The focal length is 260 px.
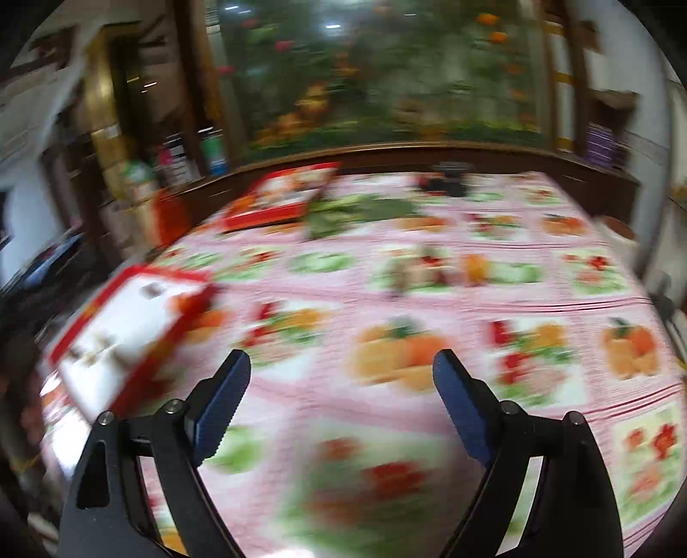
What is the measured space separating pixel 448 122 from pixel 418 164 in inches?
11.50

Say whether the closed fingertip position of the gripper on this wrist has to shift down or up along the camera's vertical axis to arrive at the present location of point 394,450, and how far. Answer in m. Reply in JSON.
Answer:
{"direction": "down", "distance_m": 0.076}

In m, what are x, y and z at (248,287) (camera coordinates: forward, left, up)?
(0.333, 0.120, -0.006)

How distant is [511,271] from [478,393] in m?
0.25

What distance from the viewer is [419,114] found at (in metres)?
1.06

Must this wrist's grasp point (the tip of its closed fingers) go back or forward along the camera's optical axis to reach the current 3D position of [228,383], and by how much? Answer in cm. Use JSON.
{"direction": "back", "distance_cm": 4.1}

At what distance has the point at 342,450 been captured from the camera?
0.513ft

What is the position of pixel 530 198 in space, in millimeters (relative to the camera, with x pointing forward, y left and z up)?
(391, -365, 162)

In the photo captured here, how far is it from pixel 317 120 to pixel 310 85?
201 millimetres

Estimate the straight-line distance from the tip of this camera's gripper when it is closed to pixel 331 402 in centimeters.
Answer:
8.1

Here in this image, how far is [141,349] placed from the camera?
0.844 ft

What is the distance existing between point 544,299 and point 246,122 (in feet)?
5.33

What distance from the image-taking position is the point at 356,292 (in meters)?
0.29

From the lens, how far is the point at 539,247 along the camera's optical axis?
0.931 feet

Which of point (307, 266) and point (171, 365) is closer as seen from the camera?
point (171, 365)

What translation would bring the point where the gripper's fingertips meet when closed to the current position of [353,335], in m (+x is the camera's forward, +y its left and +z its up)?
(0.112, -0.011, -0.011)

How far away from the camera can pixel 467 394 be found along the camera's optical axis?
0.08 meters

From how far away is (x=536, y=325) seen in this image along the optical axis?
7.83 inches

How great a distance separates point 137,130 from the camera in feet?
4.63

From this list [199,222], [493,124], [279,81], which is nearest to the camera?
[493,124]

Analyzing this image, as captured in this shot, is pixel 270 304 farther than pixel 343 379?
Yes

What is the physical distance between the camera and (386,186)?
0.55 metres

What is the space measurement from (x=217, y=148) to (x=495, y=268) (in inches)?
61.75

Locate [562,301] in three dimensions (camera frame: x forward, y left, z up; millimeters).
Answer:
(206, -236, -20)

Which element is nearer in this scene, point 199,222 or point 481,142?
point 481,142

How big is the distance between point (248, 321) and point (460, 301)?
226 mm

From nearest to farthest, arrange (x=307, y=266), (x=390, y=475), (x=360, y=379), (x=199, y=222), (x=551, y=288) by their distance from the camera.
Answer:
(x=390, y=475) < (x=360, y=379) < (x=551, y=288) < (x=307, y=266) < (x=199, y=222)
